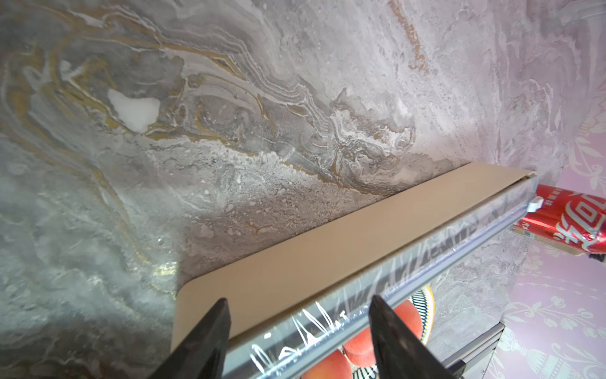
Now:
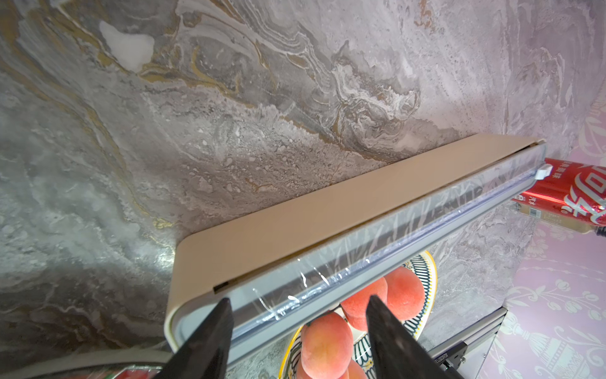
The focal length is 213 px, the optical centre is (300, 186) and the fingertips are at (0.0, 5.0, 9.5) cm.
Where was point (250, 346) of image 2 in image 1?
out of view
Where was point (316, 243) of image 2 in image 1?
[317, 293]
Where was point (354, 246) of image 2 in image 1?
[353, 293]
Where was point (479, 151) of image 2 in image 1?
[473, 184]
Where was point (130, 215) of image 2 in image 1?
[132, 266]
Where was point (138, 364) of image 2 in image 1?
out of view
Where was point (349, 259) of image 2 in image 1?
[348, 307]
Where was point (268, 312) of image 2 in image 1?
[268, 368]
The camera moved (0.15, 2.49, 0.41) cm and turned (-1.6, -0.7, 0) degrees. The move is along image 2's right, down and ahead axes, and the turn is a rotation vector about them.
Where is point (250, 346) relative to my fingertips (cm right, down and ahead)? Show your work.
Same point in image 1: out of view, so can't triangulate
Depth by eye ≈ 11.0 cm
Right of the camera ≈ -2.6 cm
Down from the camera ≈ 7.8 cm
Offset = (right, down, depth) − fingertips = (-2.6, 7.8, 11.0) − (0.0, 5.0, 9.5) = (-2.6, 2.8, 1.5) cm
Between the fingers? no
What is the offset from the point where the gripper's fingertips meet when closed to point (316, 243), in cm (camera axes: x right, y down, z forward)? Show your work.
Same point in image 1: (317, 293)
Lens distortion: small
With the camera's turn undone = (317, 293) rotated by (1.6, 0.7, 0) degrees = (319, 286)
Parallax in y = 286 − 243 = 43 px
Pixels from centre = 286 − 186 = 100 px
Depth = (focal length × move down − pixels from centre × move ahead) ÷ parallax = (213 × 2.49 − 100 × 0.41) ÷ 43 = (530.37 − 41) ÷ 43 = 489.37 ÷ 43 = 11.4 cm
Right of the camera ≈ 0.9 cm
Down from the camera ≈ 2.9 cm
Offset = (right, down, depth) − fingertips = (0.9, 2.9, 11.4) − (0.0, 5.0, 9.5) = (0.9, -2.1, 1.9) cm
Between the fingers? no
